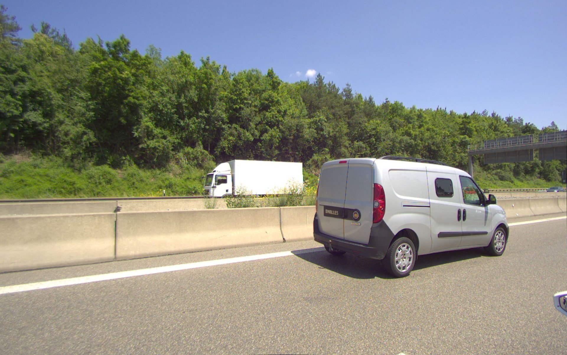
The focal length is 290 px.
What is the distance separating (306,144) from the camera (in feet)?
146

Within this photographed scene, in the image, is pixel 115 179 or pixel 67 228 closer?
pixel 67 228

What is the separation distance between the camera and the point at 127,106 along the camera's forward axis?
32210mm

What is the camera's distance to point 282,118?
1627 inches

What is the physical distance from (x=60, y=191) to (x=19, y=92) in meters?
9.97

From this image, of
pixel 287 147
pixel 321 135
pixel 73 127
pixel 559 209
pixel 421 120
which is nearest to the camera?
pixel 559 209

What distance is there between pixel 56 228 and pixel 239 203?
393 centimetres

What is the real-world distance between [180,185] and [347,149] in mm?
28645

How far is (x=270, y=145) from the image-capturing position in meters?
42.9

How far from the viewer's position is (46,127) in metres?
28.3

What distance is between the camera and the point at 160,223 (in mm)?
5755

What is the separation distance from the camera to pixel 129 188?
93.3 feet

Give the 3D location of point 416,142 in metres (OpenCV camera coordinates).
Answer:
(24.65, -6.67, 54.87)

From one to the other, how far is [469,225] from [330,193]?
2.89m

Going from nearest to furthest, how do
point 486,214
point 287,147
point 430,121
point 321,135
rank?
point 486,214 → point 287,147 → point 321,135 → point 430,121

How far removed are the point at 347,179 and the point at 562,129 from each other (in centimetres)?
5555

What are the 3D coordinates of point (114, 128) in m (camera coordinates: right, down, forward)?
(-19.21, -5.47, 32.57)

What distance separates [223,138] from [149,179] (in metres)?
10.7

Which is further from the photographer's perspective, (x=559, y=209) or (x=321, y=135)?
(x=321, y=135)

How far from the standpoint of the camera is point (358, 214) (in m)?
4.47

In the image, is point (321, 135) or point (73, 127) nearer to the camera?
point (73, 127)

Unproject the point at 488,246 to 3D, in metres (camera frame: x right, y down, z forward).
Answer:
(4.25, 1.35, 6.11)

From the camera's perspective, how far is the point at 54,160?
91.5 feet
